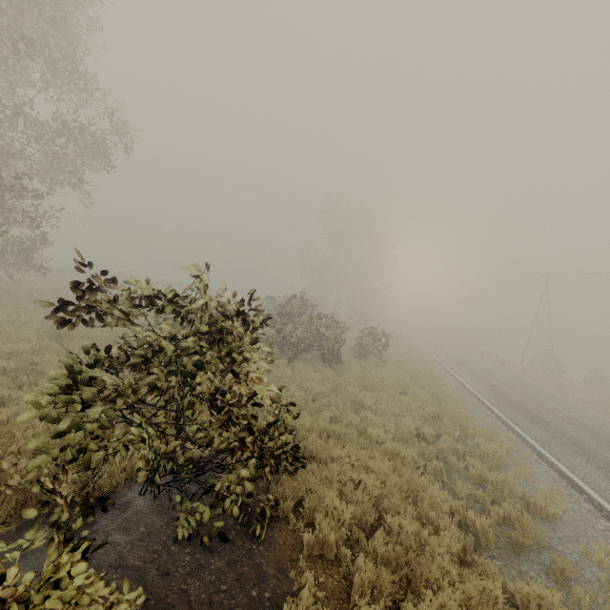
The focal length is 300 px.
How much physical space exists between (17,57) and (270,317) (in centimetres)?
1323

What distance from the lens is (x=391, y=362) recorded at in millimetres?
20578

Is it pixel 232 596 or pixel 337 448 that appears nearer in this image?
pixel 232 596

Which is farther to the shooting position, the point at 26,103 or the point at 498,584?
the point at 26,103

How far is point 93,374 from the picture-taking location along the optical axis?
327cm

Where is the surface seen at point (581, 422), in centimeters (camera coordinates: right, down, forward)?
(1306, 555, 1439)

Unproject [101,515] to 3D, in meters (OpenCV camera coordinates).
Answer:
(-3.05, 3.15, 4.57)

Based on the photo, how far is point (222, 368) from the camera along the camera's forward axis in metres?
4.49

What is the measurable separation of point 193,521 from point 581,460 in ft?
39.1

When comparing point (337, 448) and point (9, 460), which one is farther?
point (337, 448)

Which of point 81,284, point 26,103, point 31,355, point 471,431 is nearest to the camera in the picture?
point 81,284

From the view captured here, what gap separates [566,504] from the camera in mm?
7105

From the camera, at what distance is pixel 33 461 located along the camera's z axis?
3.02 meters

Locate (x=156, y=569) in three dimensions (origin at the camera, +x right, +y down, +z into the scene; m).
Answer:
(-1.90, 3.39, 3.91)

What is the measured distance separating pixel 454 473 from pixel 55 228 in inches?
679

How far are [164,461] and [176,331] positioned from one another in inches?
91.1

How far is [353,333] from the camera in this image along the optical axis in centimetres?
3306

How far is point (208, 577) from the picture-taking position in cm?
395

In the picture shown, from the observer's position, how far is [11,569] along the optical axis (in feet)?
5.17

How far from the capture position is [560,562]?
5.23 metres

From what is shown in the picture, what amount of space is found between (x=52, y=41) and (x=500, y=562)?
21.2 m

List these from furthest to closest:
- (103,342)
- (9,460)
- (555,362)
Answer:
(555,362) → (103,342) → (9,460)

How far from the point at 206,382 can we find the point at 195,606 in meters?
2.57
